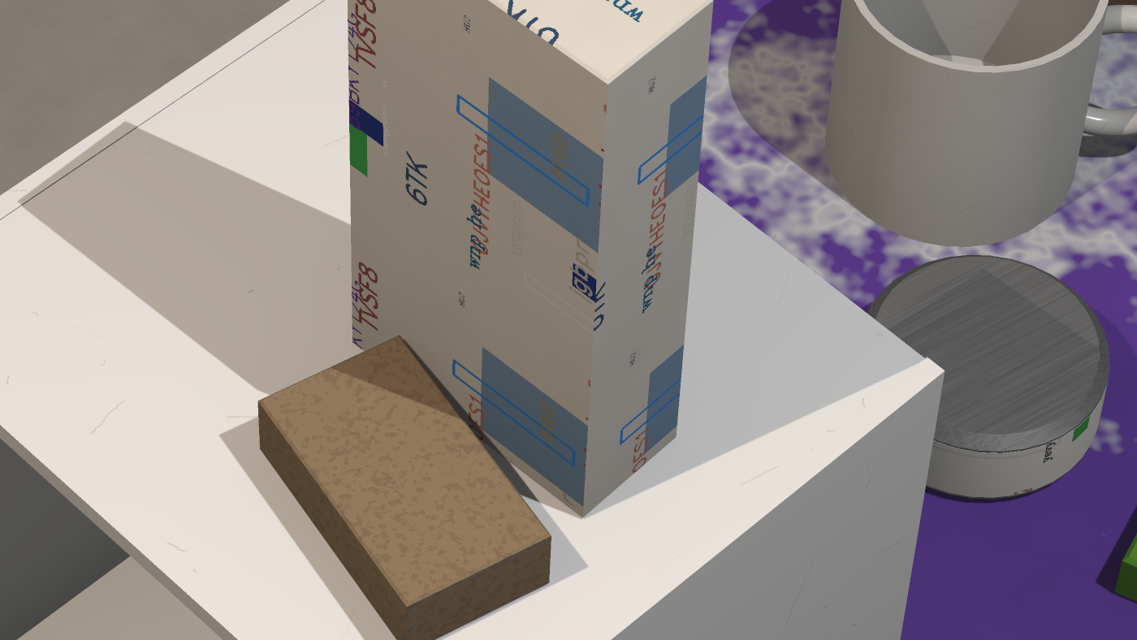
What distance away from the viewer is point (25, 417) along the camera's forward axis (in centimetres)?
116.4

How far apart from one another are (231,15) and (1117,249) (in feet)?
4.312

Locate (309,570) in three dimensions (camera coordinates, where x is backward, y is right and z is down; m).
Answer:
(-1.134, -0.070, 0.068)

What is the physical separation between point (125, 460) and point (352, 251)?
0.086m

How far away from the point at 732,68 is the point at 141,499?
1.479ft

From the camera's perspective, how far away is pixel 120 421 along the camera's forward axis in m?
1.164

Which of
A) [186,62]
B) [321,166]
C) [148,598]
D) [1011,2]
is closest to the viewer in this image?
[321,166]

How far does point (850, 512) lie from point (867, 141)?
296 millimetres

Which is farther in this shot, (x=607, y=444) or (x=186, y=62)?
(x=186, y=62)

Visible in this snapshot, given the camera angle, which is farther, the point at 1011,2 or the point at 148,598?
the point at 1011,2

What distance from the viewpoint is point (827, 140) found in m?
1.504

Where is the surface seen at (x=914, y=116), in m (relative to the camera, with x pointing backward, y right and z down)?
(-1.440, 0.120, -0.070)

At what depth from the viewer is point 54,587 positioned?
4.458 feet

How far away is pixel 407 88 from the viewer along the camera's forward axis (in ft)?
3.534

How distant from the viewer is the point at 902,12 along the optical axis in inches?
59.62

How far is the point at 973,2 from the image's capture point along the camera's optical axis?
151.5 centimetres

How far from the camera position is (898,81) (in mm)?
1432
